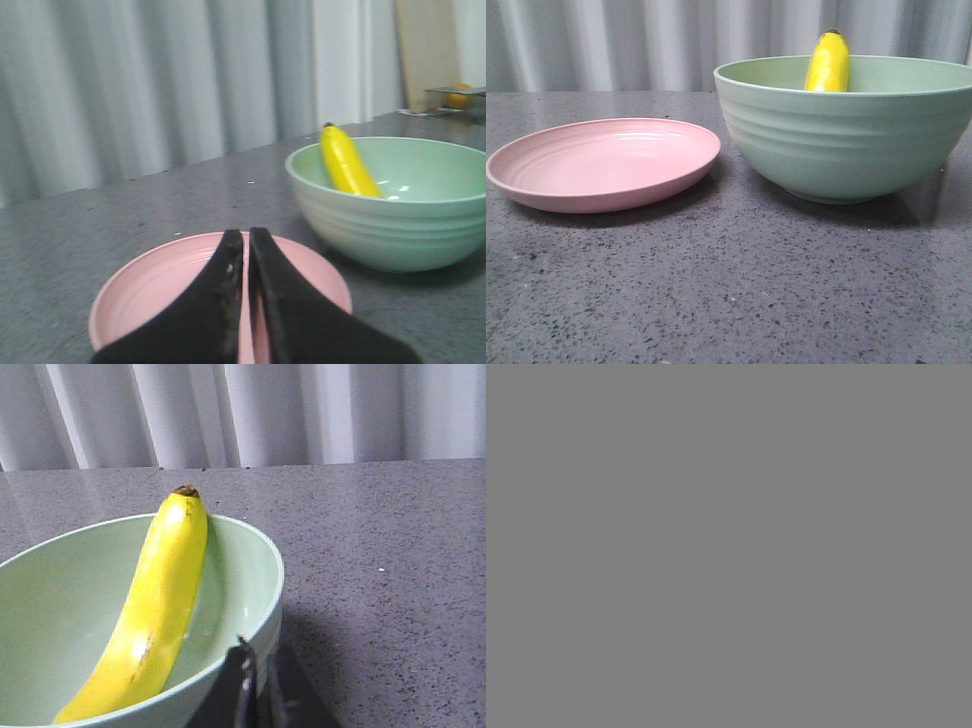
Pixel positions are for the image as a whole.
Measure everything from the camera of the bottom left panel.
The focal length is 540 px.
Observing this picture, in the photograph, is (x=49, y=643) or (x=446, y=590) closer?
(x=49, y=643)

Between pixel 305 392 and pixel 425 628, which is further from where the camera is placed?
pixel 305 392

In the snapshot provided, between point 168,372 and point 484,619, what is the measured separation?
527 millimetres

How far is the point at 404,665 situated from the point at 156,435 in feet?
1.763

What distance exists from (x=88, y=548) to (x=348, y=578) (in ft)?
0.698

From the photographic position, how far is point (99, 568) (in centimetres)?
39.0

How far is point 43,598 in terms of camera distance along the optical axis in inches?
14.66

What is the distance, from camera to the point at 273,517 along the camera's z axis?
58.2 centimetres

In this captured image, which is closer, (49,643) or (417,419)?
(49,643)

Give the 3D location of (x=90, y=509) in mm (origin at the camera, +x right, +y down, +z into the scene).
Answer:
(-193, -47, 686)

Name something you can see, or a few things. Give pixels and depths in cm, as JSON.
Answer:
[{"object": "green bowl", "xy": [95, 725], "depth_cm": 22.3}]

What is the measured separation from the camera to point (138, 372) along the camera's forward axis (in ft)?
2.409

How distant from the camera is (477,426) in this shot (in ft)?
2.043

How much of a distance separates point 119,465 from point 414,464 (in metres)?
0.441

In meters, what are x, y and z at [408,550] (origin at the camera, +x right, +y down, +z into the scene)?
(0.148, 0.003, 0.479)

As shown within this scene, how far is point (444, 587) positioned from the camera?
1.385 feet

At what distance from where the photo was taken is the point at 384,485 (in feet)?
1.994

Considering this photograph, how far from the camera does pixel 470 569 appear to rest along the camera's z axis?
0.437 metres
